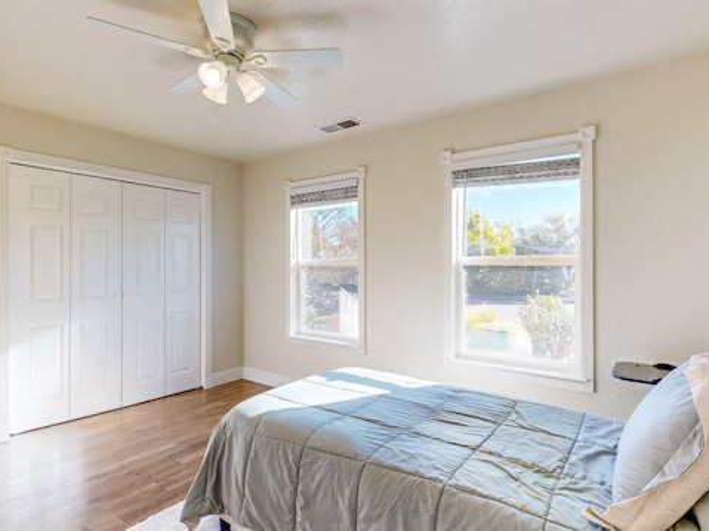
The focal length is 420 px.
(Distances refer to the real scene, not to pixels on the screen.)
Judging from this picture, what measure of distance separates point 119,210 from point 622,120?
398cm

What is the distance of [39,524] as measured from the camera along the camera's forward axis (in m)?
2.11

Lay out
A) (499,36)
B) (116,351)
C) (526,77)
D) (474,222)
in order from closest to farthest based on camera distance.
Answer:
1. (499,36)
2. (526,77)
3. (474,222)
4. (116,351)

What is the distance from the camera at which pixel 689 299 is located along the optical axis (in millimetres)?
2279

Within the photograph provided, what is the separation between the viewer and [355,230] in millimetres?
3896

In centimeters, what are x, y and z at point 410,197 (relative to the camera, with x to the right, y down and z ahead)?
(47, -56, 342)

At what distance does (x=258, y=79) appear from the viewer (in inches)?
88.8

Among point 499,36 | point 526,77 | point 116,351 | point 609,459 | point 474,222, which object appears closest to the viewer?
point 609,459

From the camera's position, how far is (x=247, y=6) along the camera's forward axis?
190cm

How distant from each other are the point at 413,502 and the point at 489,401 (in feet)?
2.82

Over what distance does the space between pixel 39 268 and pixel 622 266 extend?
4209 mm

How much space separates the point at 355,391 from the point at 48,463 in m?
2.14

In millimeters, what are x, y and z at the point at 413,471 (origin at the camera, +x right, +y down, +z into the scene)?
(204, 699, 1405)

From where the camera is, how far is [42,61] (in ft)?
8.11

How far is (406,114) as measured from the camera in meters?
3.20

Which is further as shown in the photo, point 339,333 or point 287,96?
point 339,333

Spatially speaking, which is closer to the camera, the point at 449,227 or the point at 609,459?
the point at 609,459

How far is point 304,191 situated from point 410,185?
4.08ft

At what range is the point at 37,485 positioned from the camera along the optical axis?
2.49m

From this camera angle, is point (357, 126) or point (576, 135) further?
point (357, 126)

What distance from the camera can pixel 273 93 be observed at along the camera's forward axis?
2379 millimetres

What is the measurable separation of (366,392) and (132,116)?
281cm

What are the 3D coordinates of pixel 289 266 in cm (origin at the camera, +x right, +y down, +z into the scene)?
(-66, 2, 433)
